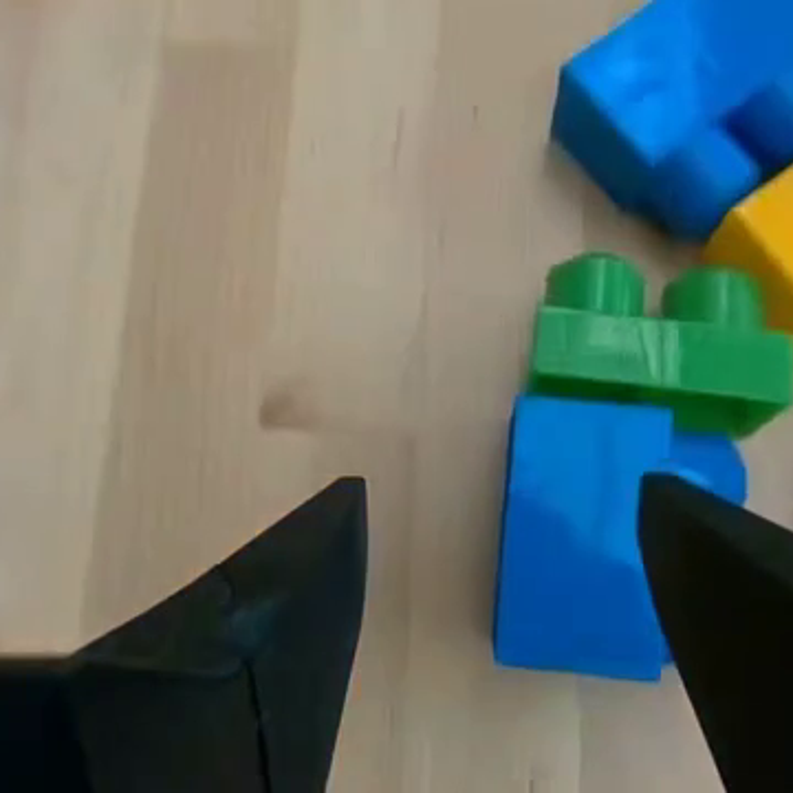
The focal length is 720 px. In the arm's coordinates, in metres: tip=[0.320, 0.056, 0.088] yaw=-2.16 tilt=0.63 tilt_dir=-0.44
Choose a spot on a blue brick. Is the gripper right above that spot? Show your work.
Blue brick: pixel (582, 540)
Spot straight below the gripper: (501, 541)
Gap right in the picture ≈ 0.019 m
Gap up in the picture ≈ 0.001 m
Picture right, in the arm's axes = (cos(yaw), sin(yaw)) = (cos(-2.16), sin(-2.16)) = (-0.556, -0.831)
Picture up, in the arm's axes = (-sin(yaw), cos(yaw)) = (0.831, -0.556)
Move = gap right · picture right + gap up · picture up = 0.019 · (-0.556, -0.831) + 0.001 · (0.831, -0.556) = (-0.010, -0.016) m
Target = tip + move = (0.320, 0.056) + (-0.010, -0.016) = (0.310, 0.040) m
Length of the move = √((-0.010)² + (-0.016)²) = 0.019 m
Lined up (within 0.02 m)? 0.019 < 0.02, so yes
